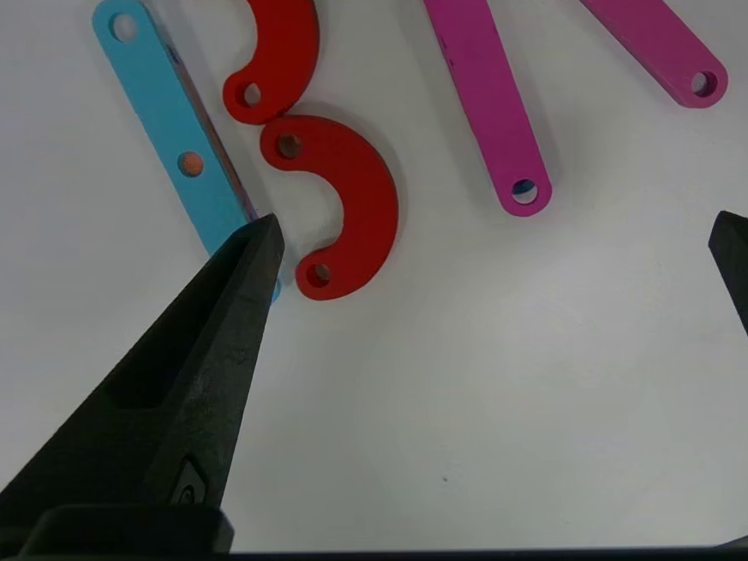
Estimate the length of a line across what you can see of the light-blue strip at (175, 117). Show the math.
True size: about 2.3 cm
Edges: (145, 133), (202, 104)
Apparent size = sqrt((202 - 145)^2 + (133 - 104)^2) = 64 px
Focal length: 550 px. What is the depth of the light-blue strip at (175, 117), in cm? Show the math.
Distance = focal length * true size / apparent size = 550 * 2.3 / 64 = 19.8 cm
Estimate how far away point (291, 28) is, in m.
0.193
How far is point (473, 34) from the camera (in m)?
0.189
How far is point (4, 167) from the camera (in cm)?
21.6
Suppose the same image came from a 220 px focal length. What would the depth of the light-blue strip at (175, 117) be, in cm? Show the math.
Distance = focal length * true size / apparent size = 220 * 2.3 / 64 = 7.9 cm
